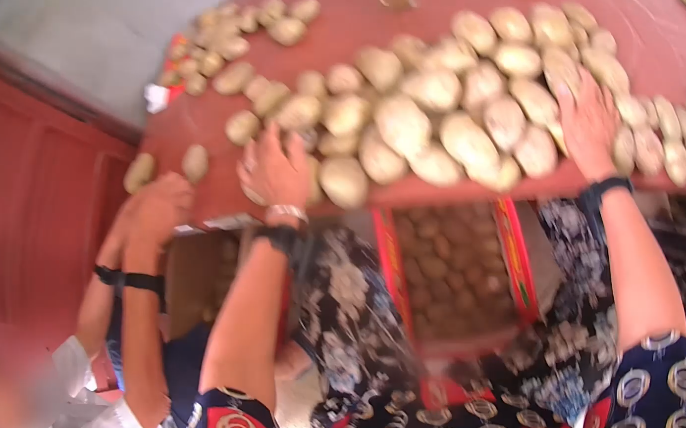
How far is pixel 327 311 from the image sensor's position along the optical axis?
0.460 meters

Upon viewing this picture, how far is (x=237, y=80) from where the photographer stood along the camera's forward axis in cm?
53.4

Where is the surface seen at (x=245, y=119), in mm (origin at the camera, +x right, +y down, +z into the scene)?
(-169, -161, 486)

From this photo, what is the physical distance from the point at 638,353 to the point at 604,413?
6.1 cm

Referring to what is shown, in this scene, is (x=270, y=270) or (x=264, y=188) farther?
(x=264, y=188)

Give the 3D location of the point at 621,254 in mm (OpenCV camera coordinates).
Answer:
(263, 32, 198)

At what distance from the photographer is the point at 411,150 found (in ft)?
1.128

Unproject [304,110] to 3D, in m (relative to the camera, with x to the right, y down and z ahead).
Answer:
(-0.058, -0.146, 0.412)

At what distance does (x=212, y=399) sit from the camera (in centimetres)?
21.5

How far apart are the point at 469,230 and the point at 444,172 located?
40.0 cm

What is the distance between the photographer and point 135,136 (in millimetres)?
730

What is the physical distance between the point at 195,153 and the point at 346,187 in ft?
1.056

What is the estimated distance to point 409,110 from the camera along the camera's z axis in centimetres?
33.5

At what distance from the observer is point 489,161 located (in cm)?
31.3

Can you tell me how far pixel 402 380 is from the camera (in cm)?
41.8

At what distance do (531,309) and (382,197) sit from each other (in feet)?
1.128

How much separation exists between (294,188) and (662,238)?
585mm

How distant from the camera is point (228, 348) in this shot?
261 millimetres

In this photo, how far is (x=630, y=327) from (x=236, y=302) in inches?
15.22
